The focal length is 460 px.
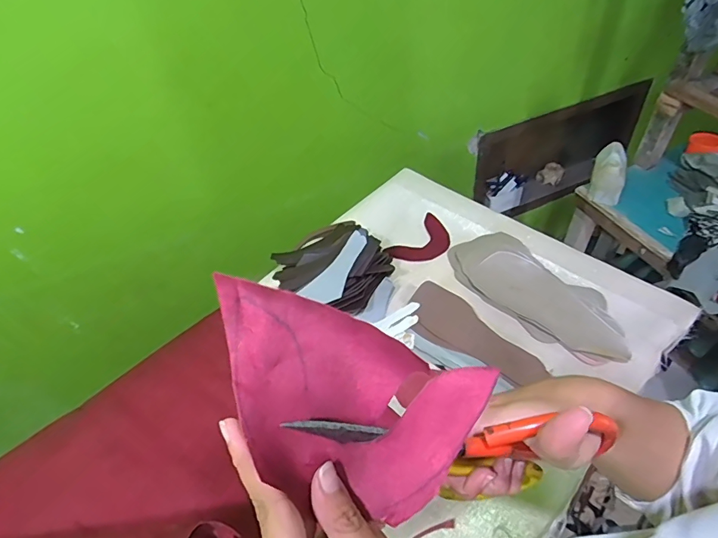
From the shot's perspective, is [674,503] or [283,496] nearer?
[283,496]

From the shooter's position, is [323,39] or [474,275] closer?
[474,275]

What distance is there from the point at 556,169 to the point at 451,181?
1.579ft

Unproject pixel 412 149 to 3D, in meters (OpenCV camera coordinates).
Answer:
(0.148, -0.327, 1.247)

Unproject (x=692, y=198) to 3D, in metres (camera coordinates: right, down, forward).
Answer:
(0.733, -0.155, 0.966)

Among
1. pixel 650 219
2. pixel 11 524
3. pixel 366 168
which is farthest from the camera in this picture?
pixel 366 168

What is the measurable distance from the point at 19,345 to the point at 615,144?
1.508m

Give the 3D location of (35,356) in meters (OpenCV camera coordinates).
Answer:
(-0.807, 0.219, 1.213)

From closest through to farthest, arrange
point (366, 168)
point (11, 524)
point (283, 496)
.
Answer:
point (283, 496) → point (11, 524) → point (366, 168)

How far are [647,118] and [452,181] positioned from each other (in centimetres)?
53.3

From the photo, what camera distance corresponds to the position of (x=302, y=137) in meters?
1.211

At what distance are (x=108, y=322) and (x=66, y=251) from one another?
240 mm

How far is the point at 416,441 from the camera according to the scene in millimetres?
224

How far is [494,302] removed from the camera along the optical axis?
741mm

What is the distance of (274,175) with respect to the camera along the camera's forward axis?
125.9cm

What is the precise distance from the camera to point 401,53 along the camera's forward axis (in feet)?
3.375

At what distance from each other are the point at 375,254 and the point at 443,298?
136 mm

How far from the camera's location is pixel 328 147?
1.233 m

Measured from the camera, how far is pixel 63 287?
112.4 cm

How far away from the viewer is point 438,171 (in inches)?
51.77

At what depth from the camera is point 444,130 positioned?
1261 mm

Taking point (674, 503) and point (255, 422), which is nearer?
point (255, 422)

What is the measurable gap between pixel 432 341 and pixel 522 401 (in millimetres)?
449
